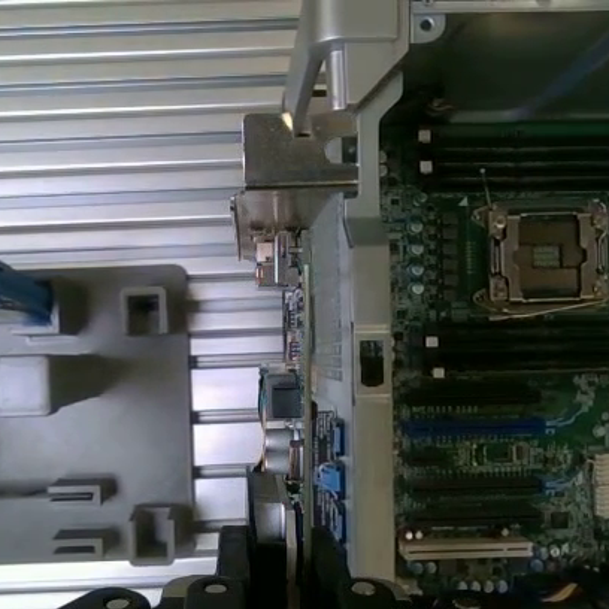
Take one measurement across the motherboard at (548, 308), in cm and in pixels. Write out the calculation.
Actual size ≈ 30.3 cm
Opposite edges: (546, 125), (551, 573)
Apparent size = √((551 − 546)² + (573 − 125)²) = 448 px
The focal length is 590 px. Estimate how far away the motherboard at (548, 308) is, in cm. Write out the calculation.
Depth = focal length × actual size ÷ apparent size = 590 × 30.3 ÷ 448 = 39.9 cm
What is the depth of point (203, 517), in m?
0.423
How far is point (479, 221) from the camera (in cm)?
39.7
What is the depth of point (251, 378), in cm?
42.0
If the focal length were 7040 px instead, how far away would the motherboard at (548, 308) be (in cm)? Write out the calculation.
Depth = focal length × actual size ÷ apparent size = 7040 × 30.3 ÷ 448 = 476.1 cm
